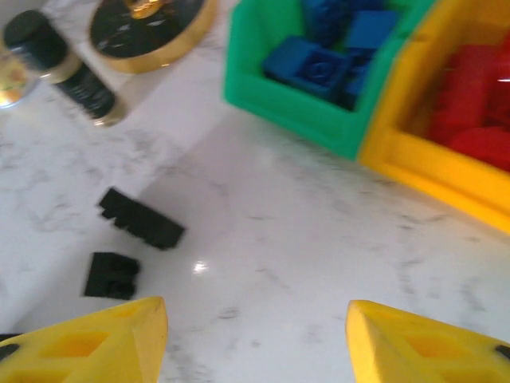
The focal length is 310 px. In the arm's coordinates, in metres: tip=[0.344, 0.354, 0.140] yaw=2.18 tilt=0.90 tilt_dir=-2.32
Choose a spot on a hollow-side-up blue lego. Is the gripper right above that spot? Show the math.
Hollow-side-up blue lego: at (300, 64)
Spot straight below the gripper: (307, 330)
Offset right in the picture ≈ 0.014 m, ignoring height (the point only appears left of the landing spot because of the viewpoint)
Offset up in the picture ≈ 0.177 m
Picture right, in the arm's axes = (cos(yaw), sin(yaw)) = (cos(2.18), sin(2.18)) = (-0.572, 0.820)
Picture up, in the arm's axes = (-sin(yaw), cos(yaw)) = (-0.820, -0.572)
Move = offset right · picture right + offset up · picture up = 0.014 · (-0.572, 0.820) + 0.177 · (-0.820, -0.572) = (-0.153, -0.090) m
Target = tip + move = (0.344, 0.354) + (-0.153, -0.090) = (0.191, 0.264) m
Length of the move = √((-0.153)² + (-0.090)²) = 0.178 m
Lined up (within 0.02 m)? 0.178 ≥ 0.02, so no
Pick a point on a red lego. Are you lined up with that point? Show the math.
Red lego: at (463, 100)
Spot straight below the gripper: (307, 330)
Offset right in the picture ≈ 0.112 m
Offset up in the picture ≈ 0.131 m
Picture right, in the arm's axes = (cos(yaw), sin(yaw)) = (cos(2.18), sin(2.18)) = (-0.572, 0.820)
Picture up, in the arm's axes = (-sin(yaw), cos(yaw)) = (-0.820, -0.572)
Move = offset right · picture right + offset up · picture up = 0.112 · (-0.572, 0.820) + 0.131 · (-0.820, -0.572) = (-0.171, 0.017) m
Target = tip + move = (0.344, 0.354) + (-0.171, 0.017) = (0.173, 0.371) m
Length of the move = √((-0.171)² + 0.017²) = 0.172 m
Lined up (within 0.02 m)? 0.172 ≥ 0.02, so no
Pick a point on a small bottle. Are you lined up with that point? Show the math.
Small bottle: at (30, 37)
Spot straight below the gripper: (307, 330)
Offset right in the picture ≈ -0.175 m
Offset up in the picture ≈ 0.194 m
Picture right, in the arm's axes = (cos(yaw), sin(yaw)) = (cos(2.18), sin(2.18)) = (-0.572, 0.820)
Picture up, in the arm's axes = (-sin(yaw), cos(yaw)) = (-0.820, -0.572)
Move = offset right · picture right + offset up · picture up = -0.175 · (-0.572, 0.820) + 0.194 · (-0.820, -0.572) = (-0.059, -0.254) m
Target = tip + move = (0.344, 0.354) + (-0.059, -0.254) = (0.285, 0.100) m
Length of the move = √((-0.059)² + (-0.254)²) = 0.261 m
Lined up (within 0.02 m)? 0.261 ≥ 0.02, so no
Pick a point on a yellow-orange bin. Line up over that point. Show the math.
Yellow-orange bin: at (397, 151)
Spot straight below the gripper: (307, 330)
Offset right in the picture ≈ 0.067 m
Offset up in the picture ≈ 0.097 m
Picture right, in the arm's axes = (cos(yaw), sin(yaw)) = (cos(2.18), sin(2.18)) = (-0.572, 0.820)
Picture up, in the arm's axes = (-sin(yaw), cos(yaw)) = (-0.820, -0.572)
Move = offset right · picture right + offset up · picture up = 0.067 · (-0.572, 0.820) + 0.097 · (-0.820, -0.572) = (-0.118, -0.001) m
Target = tip + move = (0.344, 0.354) + (-0.118, -0.001) = (0.226, 0.353) m
Length of the move = √((-0.118)² + (-0.001)²) = 0.118 m
Lined up before the move (within 0.02 m)? 0.118 ≥ 0.02, so no
